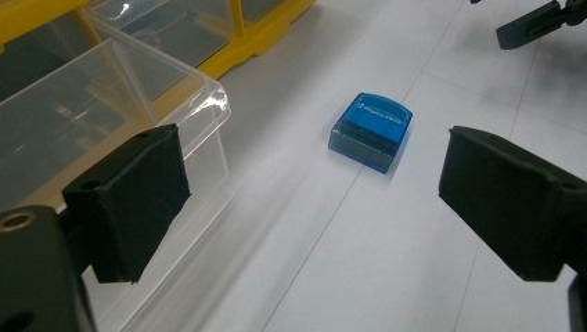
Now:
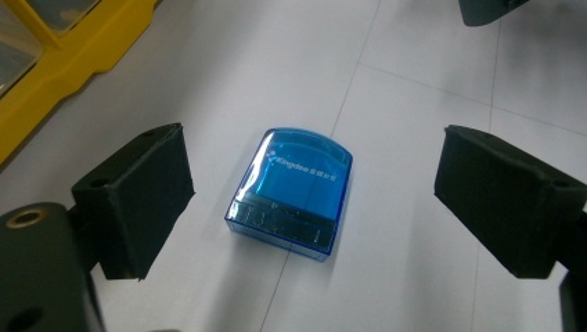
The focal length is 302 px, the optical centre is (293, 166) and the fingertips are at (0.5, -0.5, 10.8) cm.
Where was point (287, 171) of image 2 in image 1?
[371, 114]
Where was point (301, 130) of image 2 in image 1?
[381, 96]
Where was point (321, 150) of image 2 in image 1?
[393, 107]
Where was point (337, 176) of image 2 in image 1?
[402, 122]
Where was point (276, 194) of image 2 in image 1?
[363, 124]
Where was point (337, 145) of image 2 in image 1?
[403, 108]
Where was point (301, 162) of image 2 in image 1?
[379, 111]
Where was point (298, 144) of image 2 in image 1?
[378, 102]
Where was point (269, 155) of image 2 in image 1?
[359, 105]
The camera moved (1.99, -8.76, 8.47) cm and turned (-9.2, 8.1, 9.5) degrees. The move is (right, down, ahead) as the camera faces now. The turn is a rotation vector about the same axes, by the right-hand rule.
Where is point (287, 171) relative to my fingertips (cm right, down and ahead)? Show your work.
Match in image 1: (371, 114)
Lens distortion: small
Without the rotation = (371, 114) rotated by (9.2, -8.1, -9.5) degrees = (315, 55)
Disparity in y = 55 - 171 = -116 px
Pixels from centre = 55 - 166 = -111 px
Depth = (focal length * move down - pixels from centre * move ahead) / disparity = (302 * (-8.76) - (-111) * 8.47) / (-116) = (-2645.52 - (-940.17)) / (-116) = -1705.35 / (-116) = 14.7 cm
Right of the camera = (x - centre x) * depth / focal length = (287 - 293) * 14.7 / 302 = -0.3 cm
Down from the camera = (y - centre y) * depth / focal length = (171 - 166) * 14.7 / 302 = 0.2 cm
Offset = (right, down, depth) - fingertips = (-0.3, 0.2, 14.7) - (0.5, -0.5, 10.8) = (-0.8, 0.7, 3.9) cm
Would the fingertips close on that exact spot? no
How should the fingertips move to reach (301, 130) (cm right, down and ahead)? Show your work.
Match in image 1: (381, 96)
Lens distortion: small
Without the rotation = (381, 96) rotated by (9.2, -8.1, -9.5) degrees = (323, 35)
Disparity in y = 35 - 130 = -95 px
Pixels from centre = 35 - 166 = -131 px
Depth = (focal length * move down - pixels from centre * move ahead) / disparity = (302 * (-8.76) - (-131) * 8.47) / (-95) = (-2645.52 - (-1109.57)) / (-95) = -1535.95 / (-95) = 16.2 cm
Right of the camera = (x - centre x) * depth / focal length = (301 - 293) * 16.2 / 302 = 0.4 cm
Down from the camera = (y - centre y) * depth / focal length = (130 - 166) * 16.2 / 302 = -1.9 cm
Offset = (right, down, depth) - fingertips = (0.4, -1.9, 16.2) - (0.5, -0.5, 10.8) = (-0.1, -1.4, 5.4) cm
Would the fingertips close on that exact spot? no
